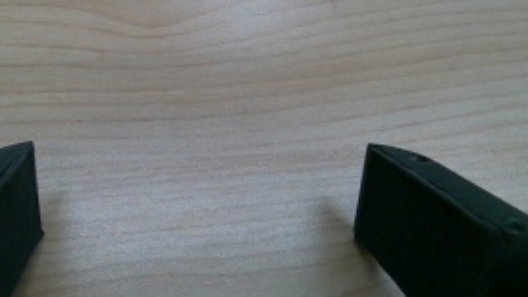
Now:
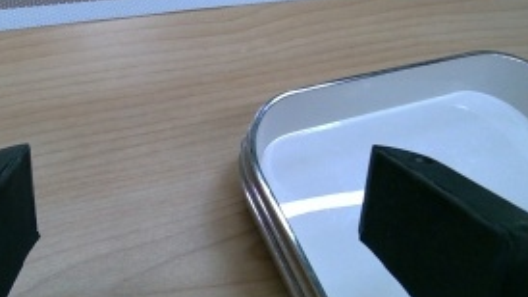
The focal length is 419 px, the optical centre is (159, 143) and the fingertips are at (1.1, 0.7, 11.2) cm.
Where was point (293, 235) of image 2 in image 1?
out of view
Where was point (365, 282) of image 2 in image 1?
out of view
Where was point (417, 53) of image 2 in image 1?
out of view
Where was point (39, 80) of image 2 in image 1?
[496, 9]
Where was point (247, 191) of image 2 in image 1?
out of view
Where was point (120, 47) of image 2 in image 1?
out of view
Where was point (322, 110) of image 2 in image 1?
out of view
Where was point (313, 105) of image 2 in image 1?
out of view
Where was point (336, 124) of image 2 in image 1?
out of view
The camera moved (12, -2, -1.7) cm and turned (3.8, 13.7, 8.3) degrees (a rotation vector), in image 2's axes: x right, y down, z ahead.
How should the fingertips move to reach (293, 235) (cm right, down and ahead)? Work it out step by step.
Same point in image 1: out of view, so can't triangulate
Estimated depth ≈ 12.0 cm
Right of the camera = (x − centre x) × depth / focal length = (293 − 159) × 12.0 / 419 = 3.8 cm
Down from the camera = (y − centre y) × depth / focal length = (235 − 143) × 12.0 / 419 = 2.6 cm
Offset = (right, down, depth) − fingertips = (3.8, 2.6, 12.0) − (1.1, 0.7, 11.2) = (2.7, 1.9, 0.8) cm
Would the fingertips close on that exact spot? no
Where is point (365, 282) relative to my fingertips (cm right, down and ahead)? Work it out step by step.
Same point in image 1: out of view, so can't triangulate
Estimated depth ≈ 14.5 cm
Right of the camera = (x − centre x) × depth / focal length = (365 − 159) × 14.5 / 419 = 7.1 cm
Down from the camera = (y − centre y) × depth / focal length = (282 − 143) × 14.5 / 419 = 4.8 cm
Offset = (right, down, depth) − fingertips = (7.1, 4.8, 14.5) − (1.1, 0.7, 11.2) = (6.0, 4.1, 3.3) cm
Would the fingertips close on that exact spot? no
